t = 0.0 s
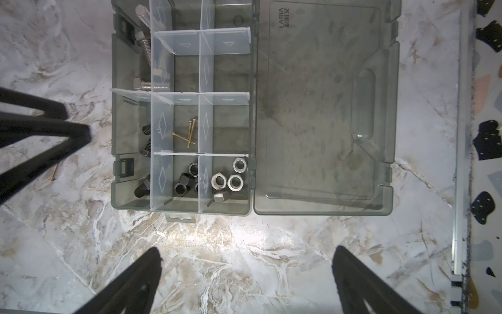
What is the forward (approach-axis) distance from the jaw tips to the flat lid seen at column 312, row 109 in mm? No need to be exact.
207
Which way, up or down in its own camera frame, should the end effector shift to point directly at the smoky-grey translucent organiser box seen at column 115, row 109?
up
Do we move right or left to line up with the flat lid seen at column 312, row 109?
right
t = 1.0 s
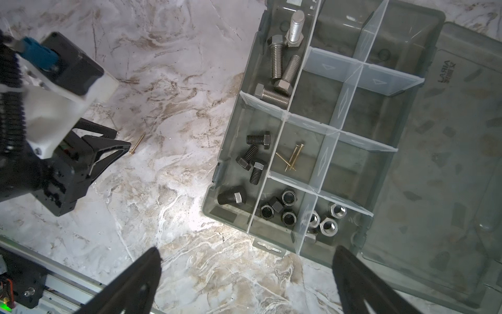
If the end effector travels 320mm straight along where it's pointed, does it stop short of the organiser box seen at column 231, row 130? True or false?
false
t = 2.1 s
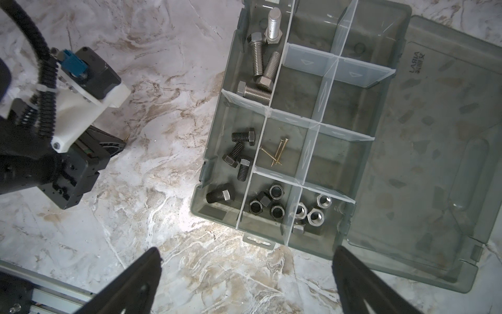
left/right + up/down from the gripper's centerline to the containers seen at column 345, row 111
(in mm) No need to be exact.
right: 146; up: 26
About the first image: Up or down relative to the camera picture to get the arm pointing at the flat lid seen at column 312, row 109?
up
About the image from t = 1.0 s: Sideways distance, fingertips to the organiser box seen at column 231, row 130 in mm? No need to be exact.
left: 19
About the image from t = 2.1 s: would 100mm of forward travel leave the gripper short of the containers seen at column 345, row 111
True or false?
true
